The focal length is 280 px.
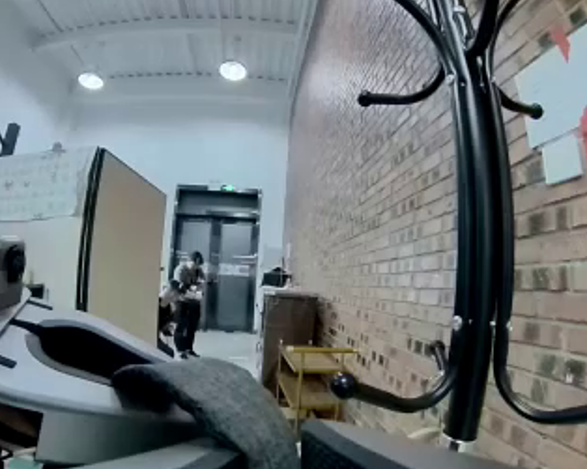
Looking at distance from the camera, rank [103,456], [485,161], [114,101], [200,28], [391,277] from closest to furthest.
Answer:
[103,456] < [485,161] < [391,277] < [200,28] < [114,101]

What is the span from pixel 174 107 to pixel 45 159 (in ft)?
15.326

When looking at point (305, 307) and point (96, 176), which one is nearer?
point (96, 176)

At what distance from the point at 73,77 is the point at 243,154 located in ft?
13.672

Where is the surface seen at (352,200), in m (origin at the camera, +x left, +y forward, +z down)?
(-0.363, 1.748, -0.213)

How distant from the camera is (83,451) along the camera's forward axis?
6.9cm

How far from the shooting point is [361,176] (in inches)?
63.96

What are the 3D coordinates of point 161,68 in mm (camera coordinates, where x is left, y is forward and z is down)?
(2579, 5129, -3407)

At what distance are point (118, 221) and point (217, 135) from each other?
4230mm

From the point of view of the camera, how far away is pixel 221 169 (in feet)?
16.963

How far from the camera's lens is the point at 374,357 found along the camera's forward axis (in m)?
1.166

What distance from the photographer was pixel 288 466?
82 millimetres

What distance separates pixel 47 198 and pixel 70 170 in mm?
198

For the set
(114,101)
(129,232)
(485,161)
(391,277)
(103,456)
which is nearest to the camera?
(103,456)

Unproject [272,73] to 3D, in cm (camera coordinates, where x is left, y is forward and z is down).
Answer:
(41.5, 541.0, -321.5)

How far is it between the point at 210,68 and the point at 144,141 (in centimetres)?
190.9

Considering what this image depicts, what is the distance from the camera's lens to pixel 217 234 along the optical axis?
5039 mm

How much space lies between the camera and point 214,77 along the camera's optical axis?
17.932ft

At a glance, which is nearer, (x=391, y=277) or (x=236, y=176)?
(x=391, y=277)

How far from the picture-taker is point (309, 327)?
6.657 feet

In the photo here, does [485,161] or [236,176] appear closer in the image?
[485,161]

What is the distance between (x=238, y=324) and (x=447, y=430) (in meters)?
4.940

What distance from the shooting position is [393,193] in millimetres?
1213
